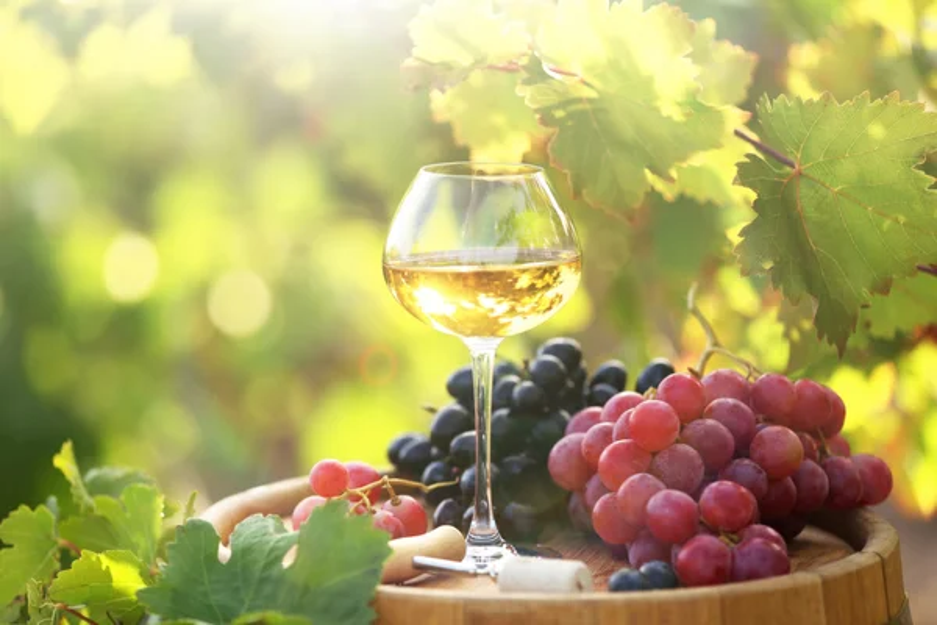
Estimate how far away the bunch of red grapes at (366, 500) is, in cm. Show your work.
Endpoints: (292, 511), (428, 524)
Actual size ≈ 6.8 cm
Apparent size = √((428 - 292)² + (524 - 511)²) = 137 px
Focal length ≈ 2390 px
Depth = focal length × actual size / apparent size = 2390 × 6.8 / 137 = 118.6 cm
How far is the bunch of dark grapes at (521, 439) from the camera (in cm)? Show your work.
Endpoints: (563, 337), (463, 533)
Actual size ≈ 11.6 cm
Apparent size = √((563 - 463)² + (533 - 337)²) = 220 px
Depth = focal length × actual size / apparent size = 2390 × 11.6 / 220 = 126.0 cm
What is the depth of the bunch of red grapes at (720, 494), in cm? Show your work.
Endpoints: (552, 478), (893, 481)
Actual size ≈ 16.4 cm
Apparent size = √((893 - 552)² + (481 - 478)²) = 341 px
Depth = focal length × actual size / apparent size = 2390 × 16.4 / 341 = 114.9 cm
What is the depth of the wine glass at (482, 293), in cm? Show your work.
Endpoints: (482, 162), (482, 573)
Actual size ≈ 20.1 cm
Apparent size = 573 - 162 = 411 px
Depth = focal length × actual size / apparent size = 2390 × 20.1 / 411 = 116.9 cm
